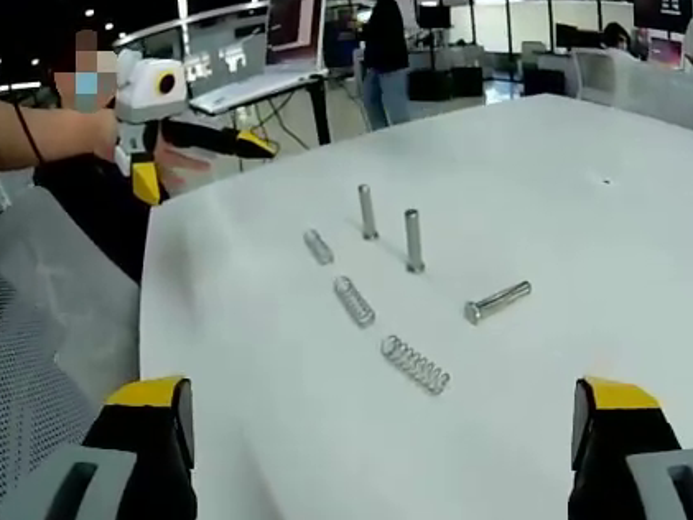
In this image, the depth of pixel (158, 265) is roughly forty centimetres.
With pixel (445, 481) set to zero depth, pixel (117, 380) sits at ten centimetres.
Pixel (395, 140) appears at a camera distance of sixty-seven centimetres.
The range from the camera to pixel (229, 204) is fifty-three centimetres.
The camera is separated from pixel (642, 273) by twenty-four centimetres.
